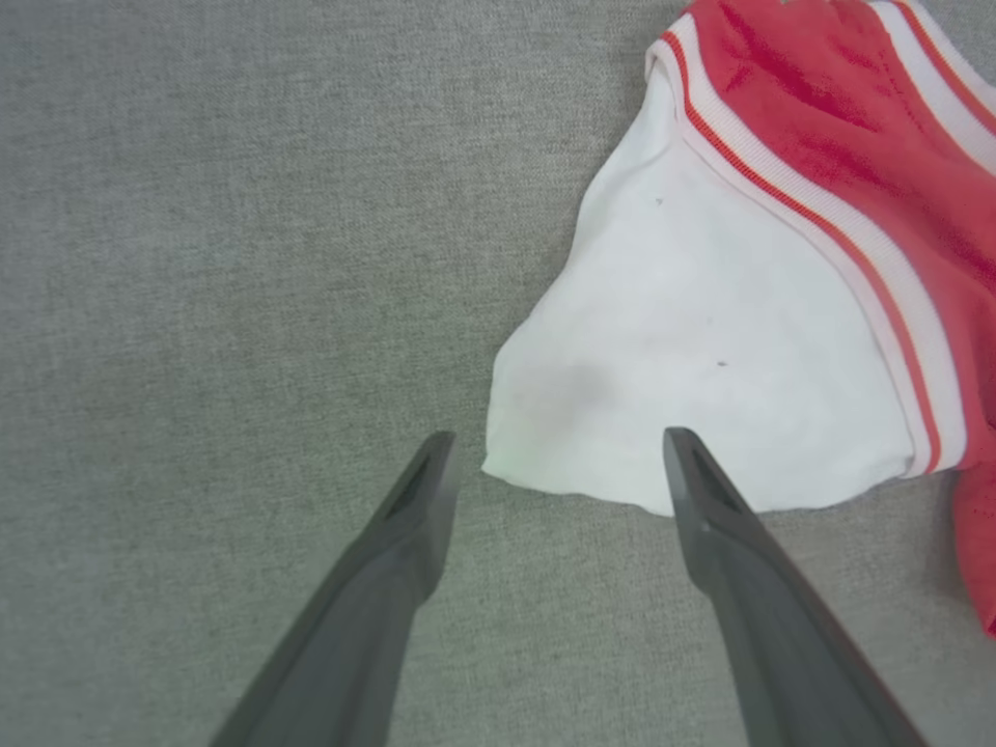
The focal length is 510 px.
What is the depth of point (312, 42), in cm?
14.4
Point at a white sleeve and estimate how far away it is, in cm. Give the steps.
Location: (694, 328)
Endpoints: (565, 267), (911, 454)
Span in pixels = √((911 − 565)² + (454 − 267)²) = 393 px
Actual span ≈ 11.7 cm
Depth = focal length × actual span / span in pixels = 510 × 11.7 / 393 = 15.2 cm
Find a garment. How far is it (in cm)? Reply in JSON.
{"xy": [805, 190], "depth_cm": 14.6}
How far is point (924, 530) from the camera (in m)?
0.173
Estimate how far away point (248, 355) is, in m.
0.139
